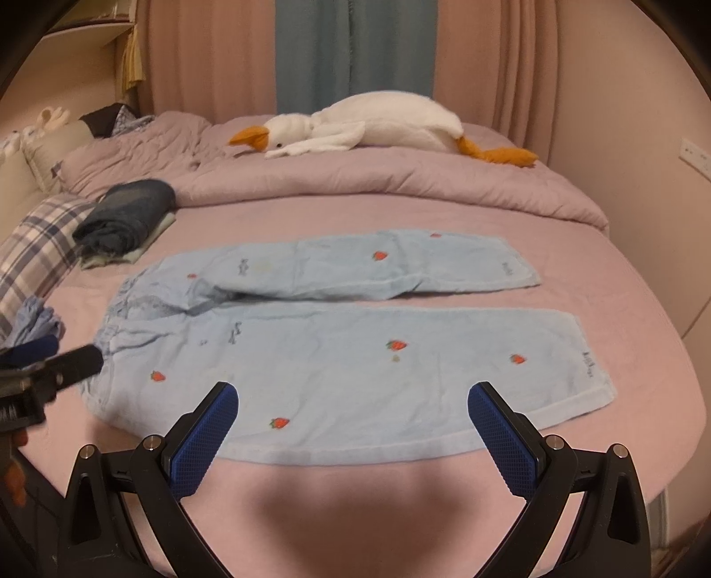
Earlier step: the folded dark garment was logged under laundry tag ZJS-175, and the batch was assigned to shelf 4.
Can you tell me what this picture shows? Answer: A gripper is held over a bed with pink bedding, where light blue pants with a strawberry pattern are laid out flat near a folded dark garment, some pillows and a white plush bird.
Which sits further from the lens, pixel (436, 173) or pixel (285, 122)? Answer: pixel (285, 122)
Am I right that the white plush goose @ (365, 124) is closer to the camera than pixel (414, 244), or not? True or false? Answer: false
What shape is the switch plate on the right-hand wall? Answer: Rectangular
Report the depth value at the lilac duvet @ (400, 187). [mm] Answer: 502
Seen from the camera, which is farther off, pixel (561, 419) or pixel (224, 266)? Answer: pixel (224, 266)
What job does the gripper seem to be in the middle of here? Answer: It seems to be folding clothes on a bed.
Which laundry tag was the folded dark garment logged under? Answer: The folded dark garment was logged under laundry tag ZJS-175.
